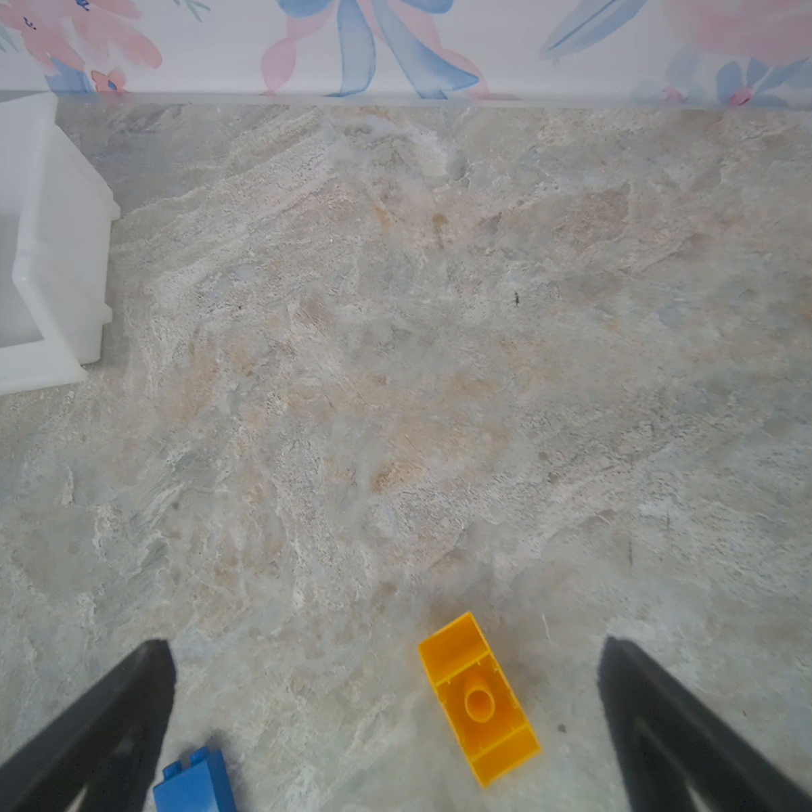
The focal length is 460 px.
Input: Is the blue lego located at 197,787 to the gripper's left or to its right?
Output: The answer is left.
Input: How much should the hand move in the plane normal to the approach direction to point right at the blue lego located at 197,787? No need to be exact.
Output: Aligning the claw with the blue lego located at 197,787 in gripper coordinates takes 10 centimetres to the left and 18 centimetres down.
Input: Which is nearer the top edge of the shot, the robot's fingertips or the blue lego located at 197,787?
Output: The robot's fingertips are closer to the top edge than the blue lego located at 197,787.
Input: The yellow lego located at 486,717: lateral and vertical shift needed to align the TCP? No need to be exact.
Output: Shift 5 centimetres to the right and 12 centimetres down.
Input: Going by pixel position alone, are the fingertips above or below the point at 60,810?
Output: In the photo, the fingertips are above the point at 60,810.
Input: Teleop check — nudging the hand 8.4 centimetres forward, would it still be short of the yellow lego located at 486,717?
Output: no
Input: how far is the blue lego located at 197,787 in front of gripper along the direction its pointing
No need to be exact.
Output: The blue lego located at 197,787: 6 centimetres.
